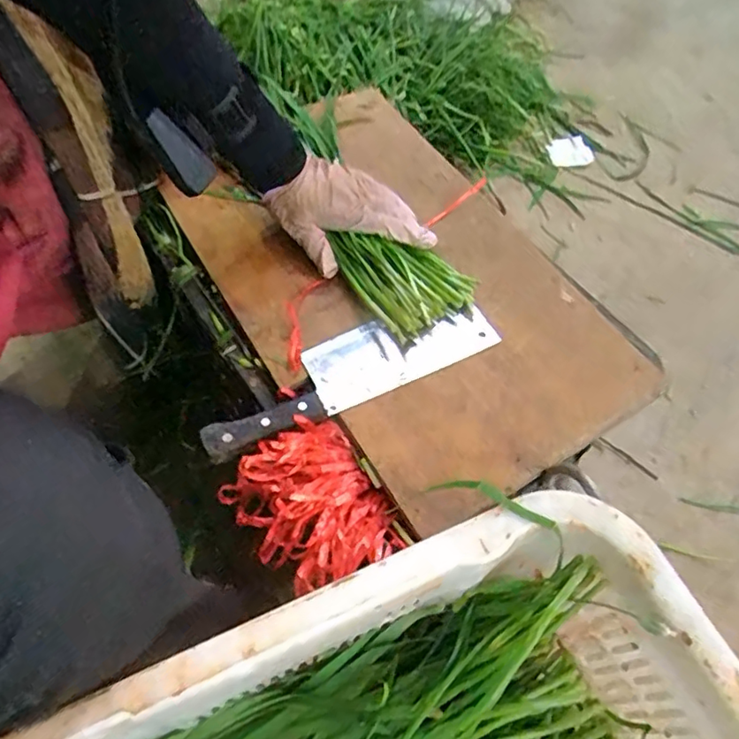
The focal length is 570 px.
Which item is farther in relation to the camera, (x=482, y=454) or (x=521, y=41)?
(x=521, y=41)

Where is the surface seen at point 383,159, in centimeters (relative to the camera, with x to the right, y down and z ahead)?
(1.6, -23.8, 64.4)

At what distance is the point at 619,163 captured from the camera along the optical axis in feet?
3.471

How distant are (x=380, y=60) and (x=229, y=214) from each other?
0.618 meters

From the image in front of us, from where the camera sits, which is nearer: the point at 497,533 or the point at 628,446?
the point at 497,533

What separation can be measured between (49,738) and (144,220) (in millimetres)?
449

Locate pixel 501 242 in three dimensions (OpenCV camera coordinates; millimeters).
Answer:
(136, -131, 586)

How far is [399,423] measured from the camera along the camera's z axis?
467 millimetres

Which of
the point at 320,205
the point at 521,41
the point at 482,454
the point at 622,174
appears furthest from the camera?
the point at 521,41

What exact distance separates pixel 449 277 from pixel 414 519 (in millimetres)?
223

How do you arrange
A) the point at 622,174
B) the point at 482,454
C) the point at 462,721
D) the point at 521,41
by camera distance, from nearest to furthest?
the point at 462,721 → the point at 482,454 → the point at 622,174 → the point at 521,41

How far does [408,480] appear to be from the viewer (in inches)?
17.42

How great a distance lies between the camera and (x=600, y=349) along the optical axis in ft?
1.678

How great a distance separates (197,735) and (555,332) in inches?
16.87

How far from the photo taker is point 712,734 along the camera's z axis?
1.124 feet

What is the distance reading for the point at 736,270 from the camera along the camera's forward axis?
95.4cm

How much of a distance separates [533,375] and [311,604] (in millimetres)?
275

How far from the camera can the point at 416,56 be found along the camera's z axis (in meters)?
1.047

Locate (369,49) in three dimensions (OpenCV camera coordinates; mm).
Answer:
(1, -565, 1007)

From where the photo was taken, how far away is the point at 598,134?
1113 mm

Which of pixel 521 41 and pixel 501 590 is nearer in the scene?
pixel 501 590

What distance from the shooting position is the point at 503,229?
597 mm

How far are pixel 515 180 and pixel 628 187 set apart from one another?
0.221 meters
